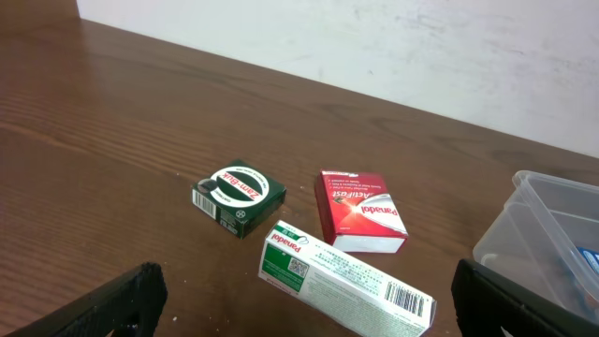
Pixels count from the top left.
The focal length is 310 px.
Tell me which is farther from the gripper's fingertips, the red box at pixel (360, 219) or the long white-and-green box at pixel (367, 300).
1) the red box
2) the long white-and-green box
1
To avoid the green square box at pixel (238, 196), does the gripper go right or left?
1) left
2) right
2
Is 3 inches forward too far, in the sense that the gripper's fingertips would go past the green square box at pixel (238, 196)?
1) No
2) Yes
1
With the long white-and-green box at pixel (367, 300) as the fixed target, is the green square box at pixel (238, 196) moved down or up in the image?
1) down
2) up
1
